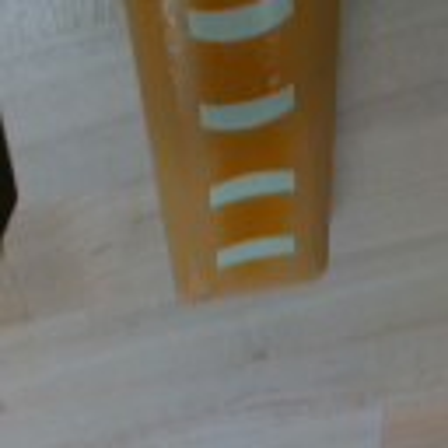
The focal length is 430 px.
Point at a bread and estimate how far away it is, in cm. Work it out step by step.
Location: (236, 141)
Edge pixels: (152, 150), (330, 150)
Size in the image = 330 - 152 = 178 px
Actual size ≈ 4.5 cm
Distance = focal length * actual size / size in the image = 430 * 4.5 / 178 = 10.9 cm
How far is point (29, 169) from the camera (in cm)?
12.8
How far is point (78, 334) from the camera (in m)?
0.16
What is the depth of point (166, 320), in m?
0.16
